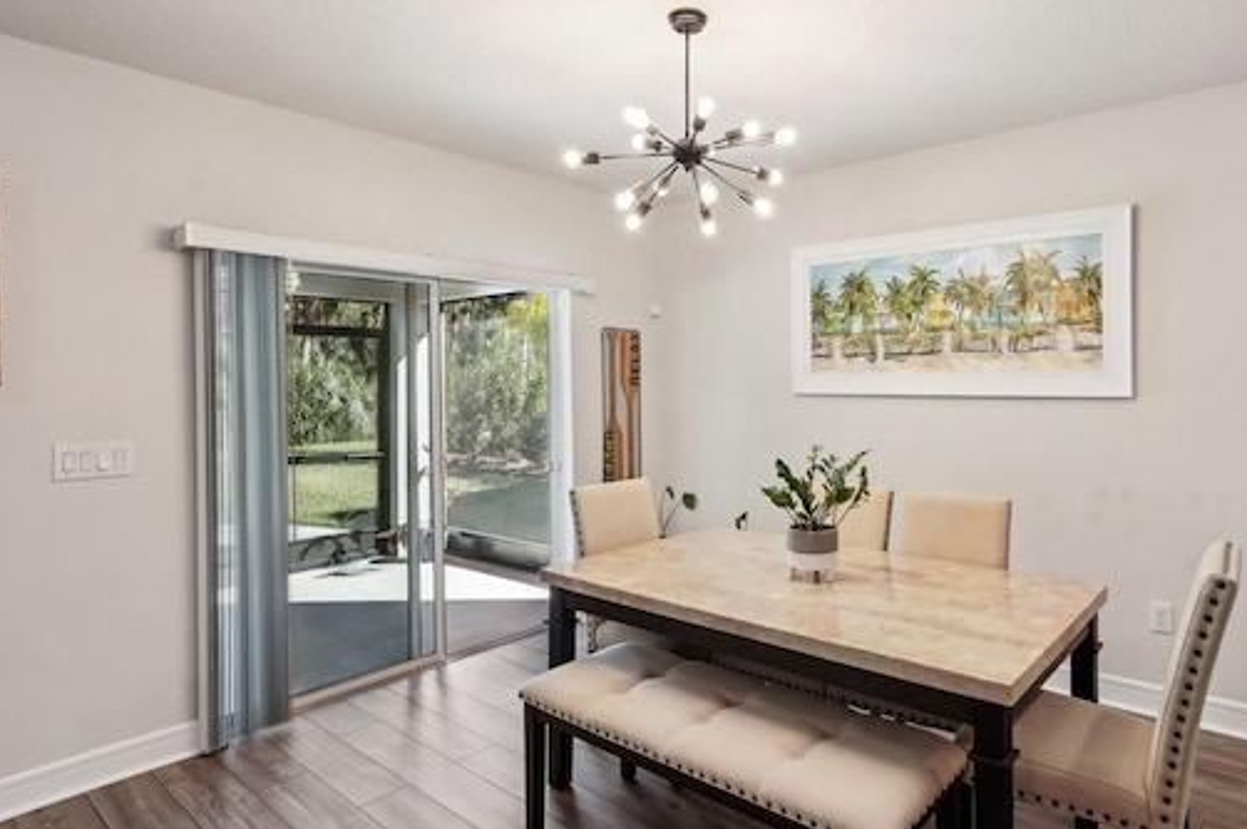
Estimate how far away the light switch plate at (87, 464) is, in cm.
272.5
